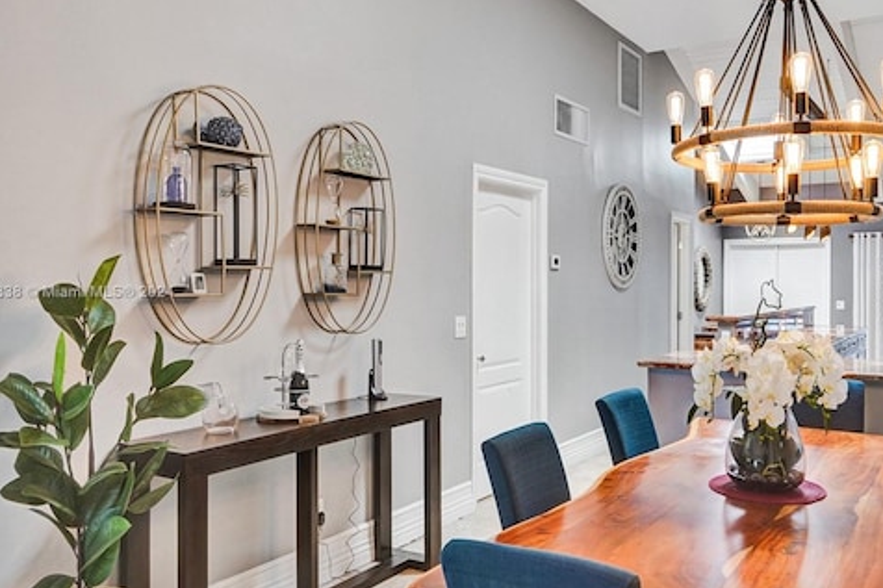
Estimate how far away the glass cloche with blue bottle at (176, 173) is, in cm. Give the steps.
Edge pixels: (177, 146), (177, 207)
Actual span: about 21.3 cm
Apparent span = 207 - 146 = 61 px
Focal length: about 760 px
Depth = focal length * actual span / apparent span = 760 * 21.3 / 61 = 265.4 cm
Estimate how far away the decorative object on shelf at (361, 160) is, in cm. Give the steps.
Edge pixels: (340, 160), (376, 161)
Actual span: about 16.5 cm
Apparent span = sqrt((376 - 340)^2 + (161 - 160)^2) = 36 px
Depth = focal length * actual span / apparent span = 760 * 16.5 / 36 = 348.3 cm
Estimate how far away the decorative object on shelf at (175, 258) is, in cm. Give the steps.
Edge pixels: (177, 232), (177, 291)
Actual span: about 21.2 cm
Apparent span = 291 - 232 = 59 px
Depth = focal length * actual span / apparent span = 760 * 21.2 / 59 = 273.1 cm
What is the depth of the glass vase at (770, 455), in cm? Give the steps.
Edge pixels: (787, 409), (787, 490)
Actual span: about 23.0 cm
Apparent span = 490 - 409 = 81 px
Depth = focal length * actual span / apparent span = 760 * 23.0 / 81 = 215.8 cm
